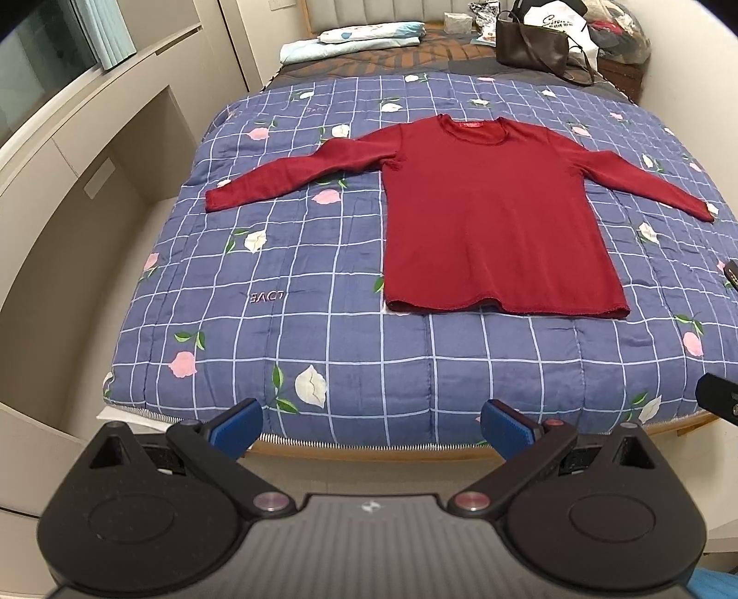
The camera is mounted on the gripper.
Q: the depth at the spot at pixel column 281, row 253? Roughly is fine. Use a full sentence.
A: In this image, the depth of the spot at pixel column 281, row 253 is roughly 56 cm.
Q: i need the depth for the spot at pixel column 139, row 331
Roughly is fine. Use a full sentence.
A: Measured from the camera, the spot at pixel column 139, row 331 is 51 cm away.
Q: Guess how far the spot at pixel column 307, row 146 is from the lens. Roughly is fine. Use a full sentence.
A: The spot at pixel column 307, row 146 has a depth from the camera of 72 cm.
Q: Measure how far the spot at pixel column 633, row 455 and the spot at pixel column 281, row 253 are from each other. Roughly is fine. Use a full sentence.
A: The straight-line distance between the spot at pixel column 633, row 455 and the spot at pixel column 281, row 253 is 56 cm.
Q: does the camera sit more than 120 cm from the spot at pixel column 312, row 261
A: No
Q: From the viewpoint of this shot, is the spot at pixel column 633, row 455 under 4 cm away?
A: No
